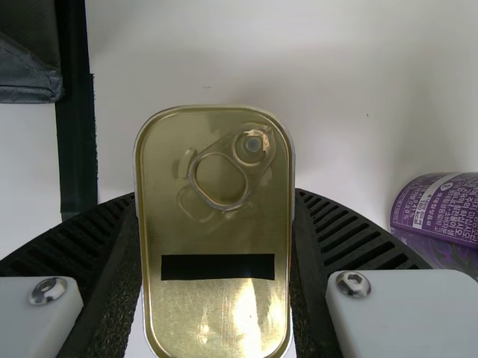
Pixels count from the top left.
Q: Can you tell how far the point at column 411, row 103 is from the camera?
Options: 3.2 inches | 6.7 inches | 1.5 inches
A: 6.7 inches
Q: Would you say the gold tin at column 217, row 298 lies more than 2 inches from where the camera is?
Options: No | Yes
A: Yes
Q: From the camera's point of view, is the point at column 459, row 15 more than 16 inches away?
Options: No | Yes
A: No
Q: Order the point at column 343, row 132 and the point at column 243, row 115 by distance to the camera: which is closest?
Options: the point at column 243, row 115 | the point at column 343, row 132
A: the point at column 243, row 115
Q: what is distance between the gold tin at column 217, row 298 and the point at column 391, row 263
Options: 2.3 inches | 1.1 inches | 5.0 inches
A: 2.3 inches
Q: The point at column 391, row 263 — depth?
Options: 0.8 inches | 1.6 inches | 3.0 inches
A: 3.0 inches
Q: Estimate the distance that separates the point at column 60, row 208 and the point at column 243, row 115.
Options: 4.4 inches | 2.9 inches
A: 4.4 inches
